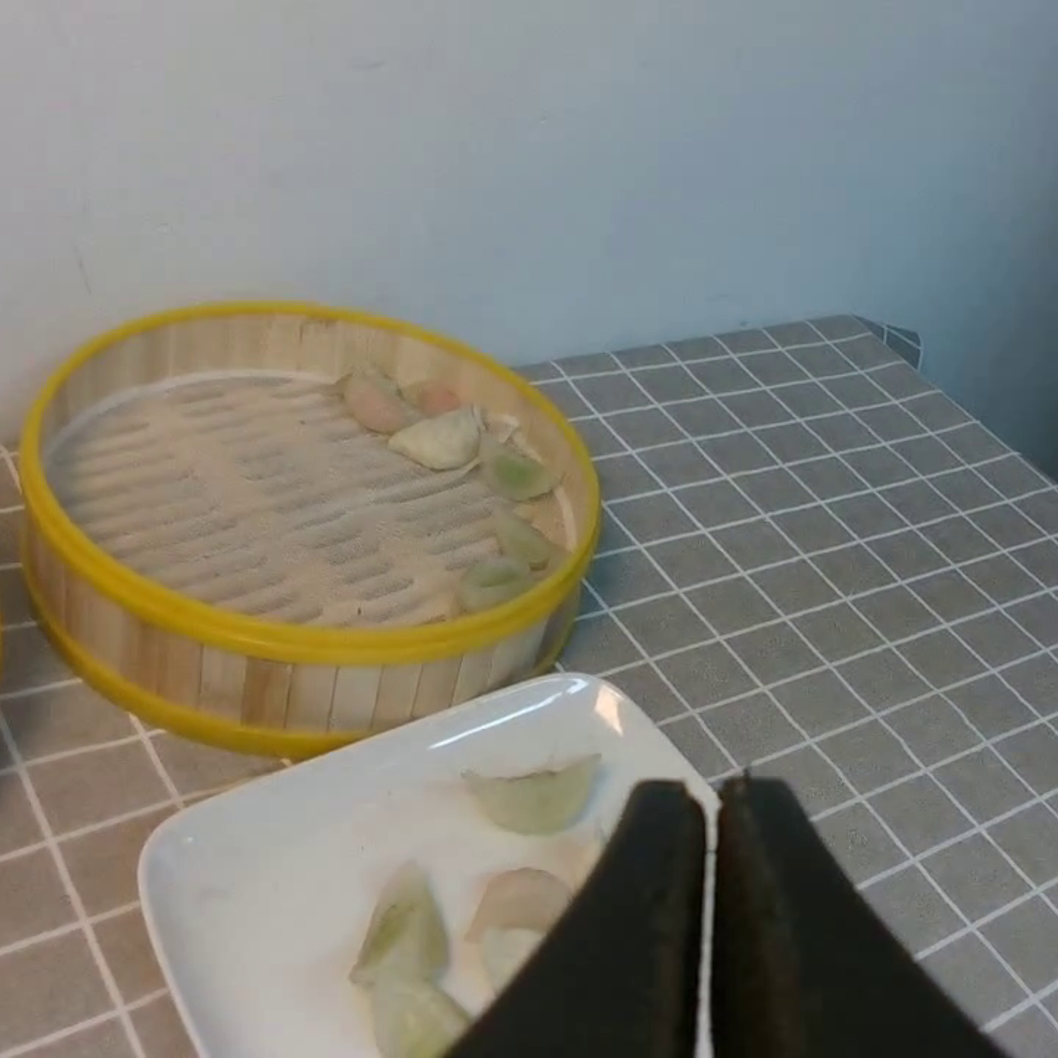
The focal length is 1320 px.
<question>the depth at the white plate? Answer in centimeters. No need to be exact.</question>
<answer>Roughly 51 cm</answer>
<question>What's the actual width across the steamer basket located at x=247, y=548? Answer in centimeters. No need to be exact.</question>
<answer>Roughly 24 cm</answer>
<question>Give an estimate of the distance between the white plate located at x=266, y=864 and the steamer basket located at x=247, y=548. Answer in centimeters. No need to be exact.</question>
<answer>Roughly 16 cm</answer>
